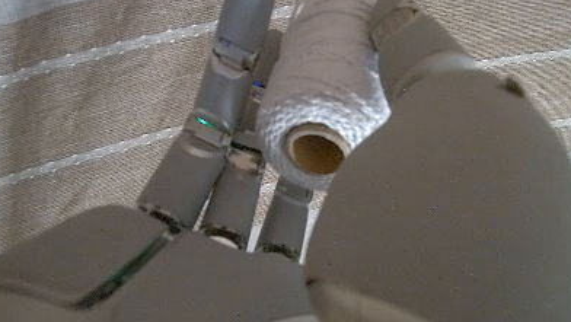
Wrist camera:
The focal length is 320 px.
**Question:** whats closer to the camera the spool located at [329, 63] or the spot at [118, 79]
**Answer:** spool located at [329, 63]

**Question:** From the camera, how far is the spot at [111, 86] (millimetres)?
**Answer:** 407

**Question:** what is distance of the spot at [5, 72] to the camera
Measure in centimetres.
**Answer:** 39.0

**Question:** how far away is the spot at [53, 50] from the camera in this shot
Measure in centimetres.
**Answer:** 39.1

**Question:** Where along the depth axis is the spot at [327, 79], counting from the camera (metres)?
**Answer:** 0.104

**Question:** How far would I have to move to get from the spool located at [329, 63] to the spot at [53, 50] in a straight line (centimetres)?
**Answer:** 40.7

